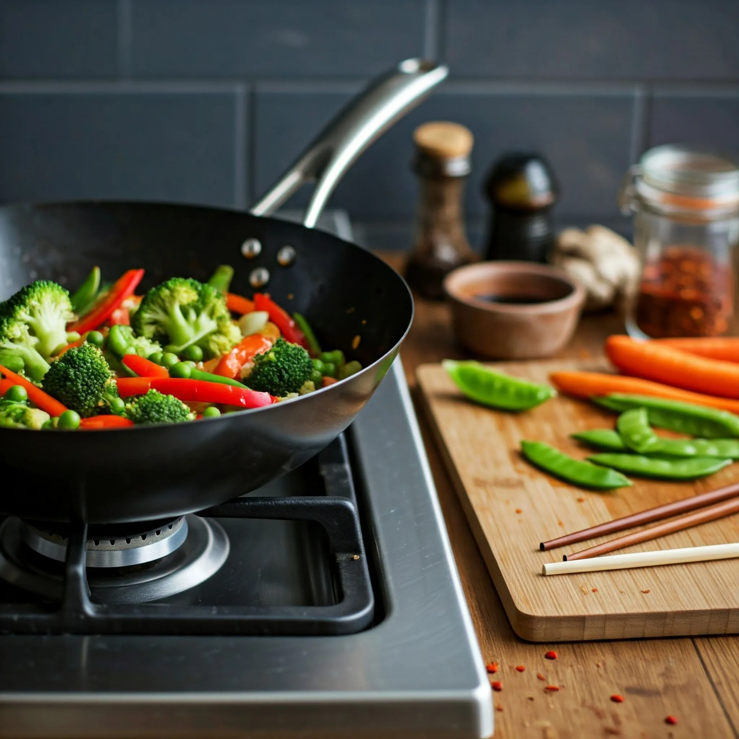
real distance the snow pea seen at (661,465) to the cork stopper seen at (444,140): 0.347 m
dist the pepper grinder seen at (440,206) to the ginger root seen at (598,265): 0.131 m
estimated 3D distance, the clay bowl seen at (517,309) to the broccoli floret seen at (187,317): 0.273 m
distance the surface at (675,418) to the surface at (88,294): 0.381 m
